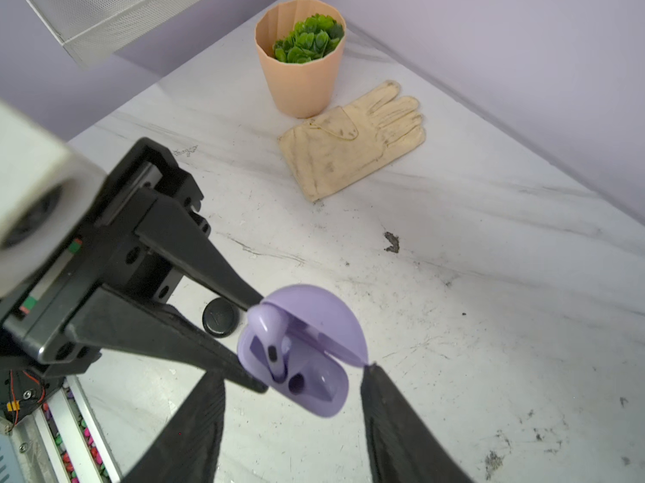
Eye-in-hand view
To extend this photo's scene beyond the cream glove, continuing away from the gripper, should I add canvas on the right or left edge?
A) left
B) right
B
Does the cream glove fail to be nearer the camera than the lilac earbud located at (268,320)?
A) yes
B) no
A
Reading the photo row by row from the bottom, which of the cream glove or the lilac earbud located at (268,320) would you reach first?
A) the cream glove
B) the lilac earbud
B
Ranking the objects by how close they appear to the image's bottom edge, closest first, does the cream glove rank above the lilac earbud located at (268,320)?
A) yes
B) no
B
